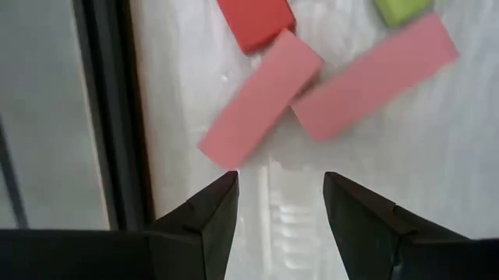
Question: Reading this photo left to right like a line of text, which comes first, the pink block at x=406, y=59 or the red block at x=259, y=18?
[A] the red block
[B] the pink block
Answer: [A] the red block

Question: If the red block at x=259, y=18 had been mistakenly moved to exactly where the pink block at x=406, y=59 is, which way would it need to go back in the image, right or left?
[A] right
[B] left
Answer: [B] left

